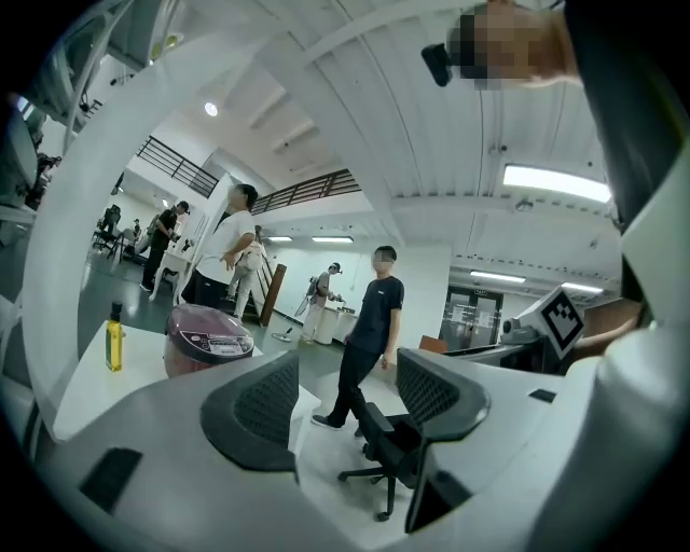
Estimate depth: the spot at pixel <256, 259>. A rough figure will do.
~2.6 m
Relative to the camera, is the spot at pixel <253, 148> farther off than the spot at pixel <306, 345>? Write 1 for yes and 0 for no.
1
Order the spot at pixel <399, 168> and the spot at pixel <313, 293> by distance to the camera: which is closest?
the spot at pixel <399, 168>
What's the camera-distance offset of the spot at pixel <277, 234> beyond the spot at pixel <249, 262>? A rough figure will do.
~2.6 m
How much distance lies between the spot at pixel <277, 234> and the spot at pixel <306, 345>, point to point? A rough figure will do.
~4.0 m
